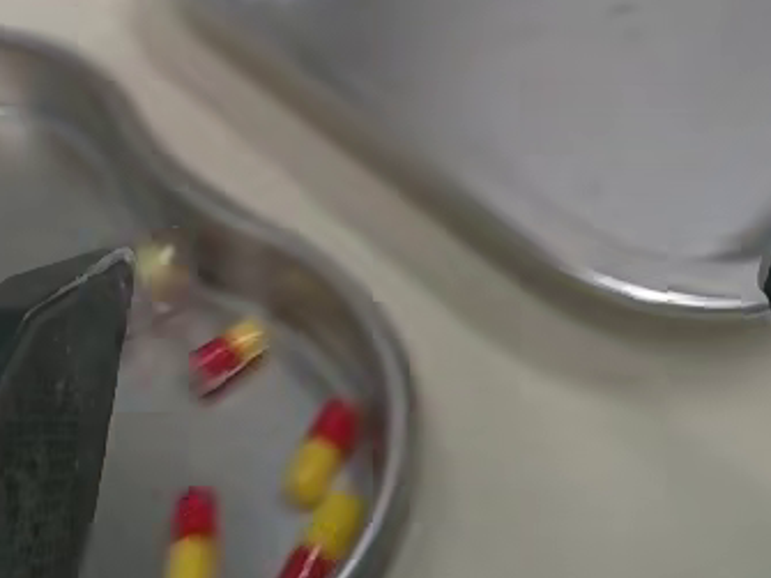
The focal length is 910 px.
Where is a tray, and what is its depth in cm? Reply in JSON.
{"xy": [636, 97], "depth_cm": 23.9}
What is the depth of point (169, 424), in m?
0.159
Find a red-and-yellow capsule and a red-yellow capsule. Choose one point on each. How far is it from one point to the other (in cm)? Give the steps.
Red-and-yellow capsule: pixel (192, 565), depth ≈ 14.2 cm
Red-yellow capsule: pixel (330, 443), depth ≈ 15.7 cm
Difference in the image plane ≈ 2.6 cm
Depth difference = 15.7 - 14.2 = 1.5 cm
Straight-line distance = sqrt(difference in the image plane^2 + depth difference^2) = sqrt(2.6^2 + 1.5^2) = 3.0 cm
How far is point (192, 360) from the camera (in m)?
0.168
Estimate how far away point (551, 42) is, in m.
0.256
